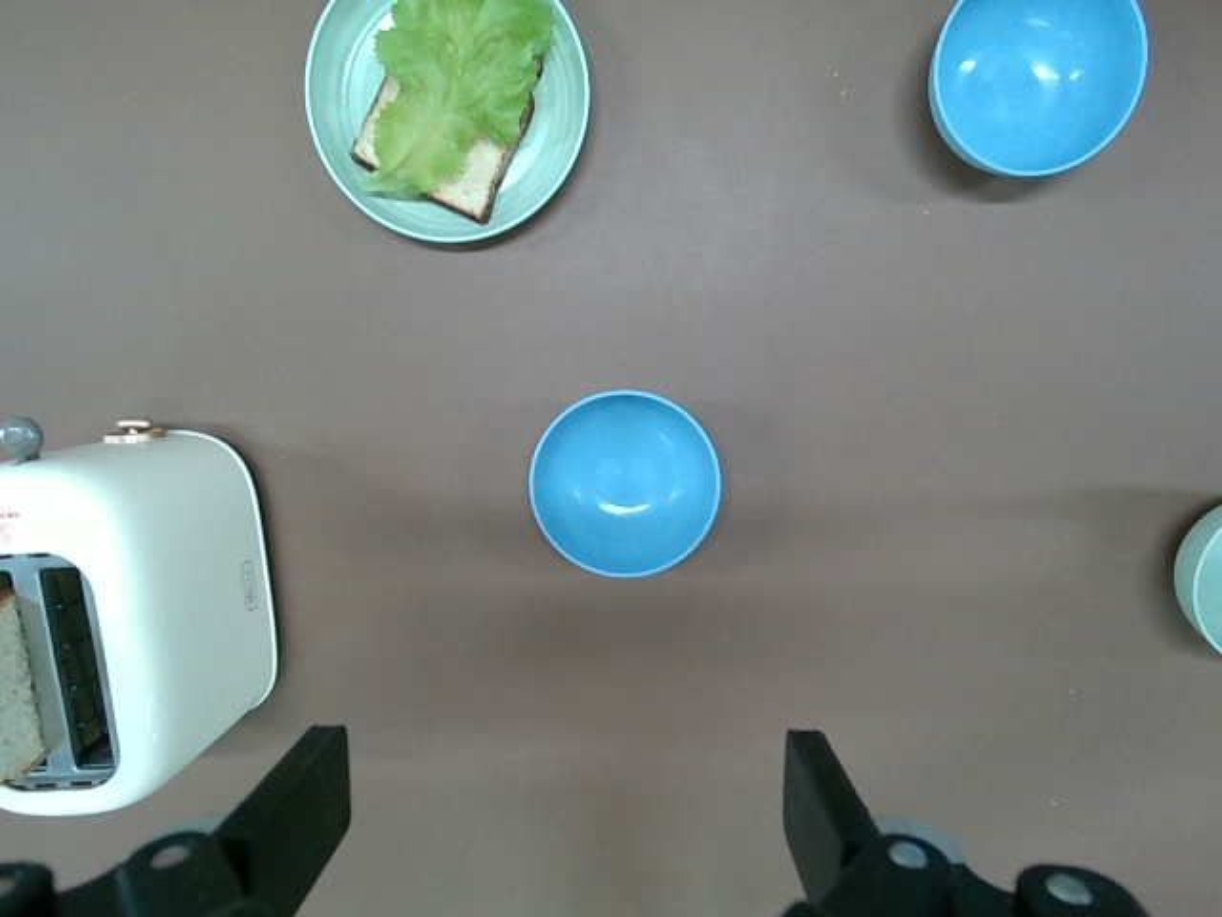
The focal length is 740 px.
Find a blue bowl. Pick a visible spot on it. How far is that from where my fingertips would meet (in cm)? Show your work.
Where the fingertips would meet: pixel (570, 746), depth: about 16.4 cm
Blue bowl: pixel (625, 472), depth: about 55.8 cm
Forward = object depth - fingertip depth = 55.8 - 16.4 = 39.4 cm
Right of the fingertips: about 1.7 cm
Down from the fingertips: about -5.8 cm
Straight-line distance = sqrt(forward^2 + right^2 + down^2) = sqrt(39.4^2 + 1.7^2 + (-5.8)^2) = 39.9 cm
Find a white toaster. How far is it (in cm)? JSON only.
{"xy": [134, 554], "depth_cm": 43.0}
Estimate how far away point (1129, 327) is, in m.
0.542
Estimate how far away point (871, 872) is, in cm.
10.1
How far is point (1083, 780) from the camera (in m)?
0.599
